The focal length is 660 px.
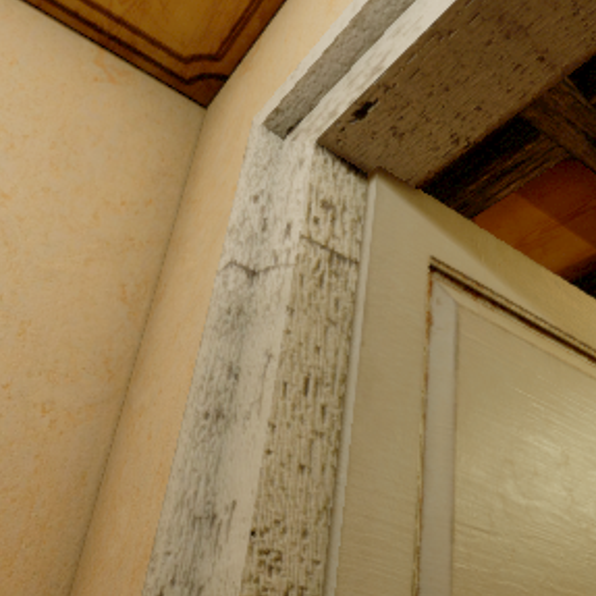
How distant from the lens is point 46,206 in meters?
1.83

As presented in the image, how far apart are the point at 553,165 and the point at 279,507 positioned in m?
1.66

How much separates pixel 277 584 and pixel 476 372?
556 mm

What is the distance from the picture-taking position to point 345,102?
1.20 metres

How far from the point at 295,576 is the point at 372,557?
119 mm

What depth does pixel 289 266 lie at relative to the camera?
1.12 meters

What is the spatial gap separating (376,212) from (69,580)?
3.51 feet

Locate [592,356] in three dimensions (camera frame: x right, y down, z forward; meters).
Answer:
(0.67, 0.14, 1.48)

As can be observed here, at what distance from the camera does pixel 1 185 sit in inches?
70.3

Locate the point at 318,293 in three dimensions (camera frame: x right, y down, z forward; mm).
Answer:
(36, -3, 1113)

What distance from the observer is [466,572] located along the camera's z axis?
1011 mm

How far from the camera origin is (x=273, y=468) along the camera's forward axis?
3.06ft

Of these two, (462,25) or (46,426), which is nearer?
(462,25)

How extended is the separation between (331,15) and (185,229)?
688mm

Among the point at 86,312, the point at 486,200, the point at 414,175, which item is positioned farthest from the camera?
the point at 486,200

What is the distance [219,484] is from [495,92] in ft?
2.55

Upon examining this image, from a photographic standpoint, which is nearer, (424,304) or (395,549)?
(395,549)

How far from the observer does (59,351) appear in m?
1.69

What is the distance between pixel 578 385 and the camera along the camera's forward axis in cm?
138

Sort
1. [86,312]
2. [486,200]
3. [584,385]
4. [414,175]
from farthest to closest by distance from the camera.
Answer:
[486,200] > [86,312] > [584,385] > [414,175]

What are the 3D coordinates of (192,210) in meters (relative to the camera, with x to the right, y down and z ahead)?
(-0.30, -0.24, 1.91)

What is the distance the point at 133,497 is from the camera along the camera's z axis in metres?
1.35

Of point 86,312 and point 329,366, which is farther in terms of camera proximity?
point 86,312
